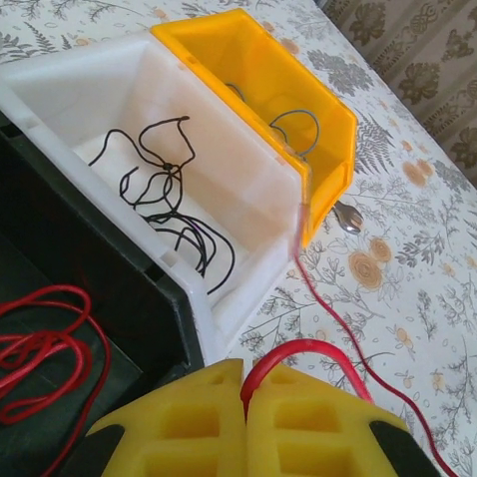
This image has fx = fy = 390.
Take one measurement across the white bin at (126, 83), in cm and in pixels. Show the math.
Actual size ≈ 17.9 cm
Opposite edges: (70, 50), (269, 288)
Apparent size = √((269 − 70)² + (288 − 50)²) = 310 px
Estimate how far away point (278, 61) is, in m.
0.336
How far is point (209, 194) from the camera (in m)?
0.287
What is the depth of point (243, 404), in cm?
7.1
